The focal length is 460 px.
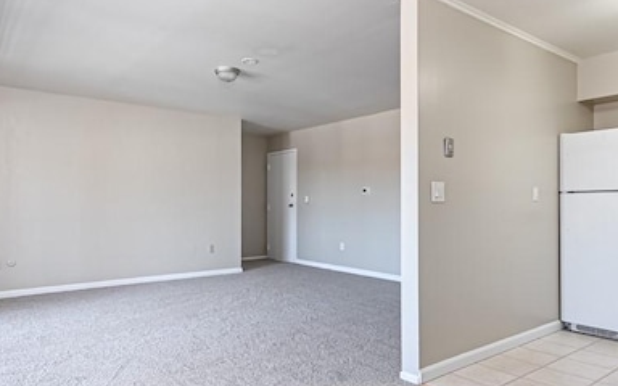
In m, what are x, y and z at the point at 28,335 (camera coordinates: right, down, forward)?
(-2.23, 1.13, 3.41)

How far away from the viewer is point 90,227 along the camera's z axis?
5493mm

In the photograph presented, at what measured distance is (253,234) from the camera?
849 cm

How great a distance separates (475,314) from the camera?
3116 mm

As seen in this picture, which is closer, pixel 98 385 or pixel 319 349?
pixel 98 385

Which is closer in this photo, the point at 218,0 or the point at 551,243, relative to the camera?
the point at 218,0

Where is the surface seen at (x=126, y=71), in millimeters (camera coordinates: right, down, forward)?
(-1789, -1170, 4481)

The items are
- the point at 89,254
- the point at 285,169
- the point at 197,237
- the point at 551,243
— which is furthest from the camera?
the point at 285,169

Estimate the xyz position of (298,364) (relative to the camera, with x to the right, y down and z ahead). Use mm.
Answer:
(-72, 1116, 2900)

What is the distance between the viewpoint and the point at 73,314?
4.08 metres

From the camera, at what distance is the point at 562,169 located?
3984mm

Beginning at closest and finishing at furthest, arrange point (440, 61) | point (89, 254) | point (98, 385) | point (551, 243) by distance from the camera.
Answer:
point (98, 385)
point (440, 61)
point (551, 243)
point (89, 254)

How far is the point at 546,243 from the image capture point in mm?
3830

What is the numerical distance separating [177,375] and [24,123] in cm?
392

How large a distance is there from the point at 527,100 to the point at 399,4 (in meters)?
1.32

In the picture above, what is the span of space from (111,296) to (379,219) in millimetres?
3749

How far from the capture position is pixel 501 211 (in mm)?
3395

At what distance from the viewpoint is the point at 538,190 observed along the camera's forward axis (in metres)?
3.77

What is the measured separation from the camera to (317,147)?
7.75m

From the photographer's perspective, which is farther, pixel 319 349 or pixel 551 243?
pixel 551 243

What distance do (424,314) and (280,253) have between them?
5738 millimetres

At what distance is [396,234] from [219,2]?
426 centimetres

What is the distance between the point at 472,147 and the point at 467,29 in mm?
754
